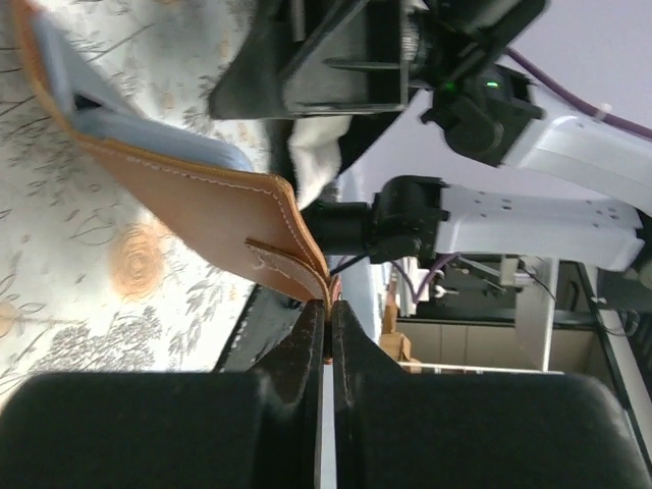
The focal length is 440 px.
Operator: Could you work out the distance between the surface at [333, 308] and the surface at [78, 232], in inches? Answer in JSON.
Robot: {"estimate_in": 5.2}
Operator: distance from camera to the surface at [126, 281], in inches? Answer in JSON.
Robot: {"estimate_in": 8.9}
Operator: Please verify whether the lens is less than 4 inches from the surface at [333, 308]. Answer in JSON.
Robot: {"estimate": false}
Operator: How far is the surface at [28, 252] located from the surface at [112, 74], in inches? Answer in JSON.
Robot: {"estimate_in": 3.9}
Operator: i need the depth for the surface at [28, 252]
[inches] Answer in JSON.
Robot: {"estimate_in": 6.9}
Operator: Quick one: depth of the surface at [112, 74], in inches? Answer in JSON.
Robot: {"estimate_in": 8.6}
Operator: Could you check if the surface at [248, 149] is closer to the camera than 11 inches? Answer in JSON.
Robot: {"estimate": false}
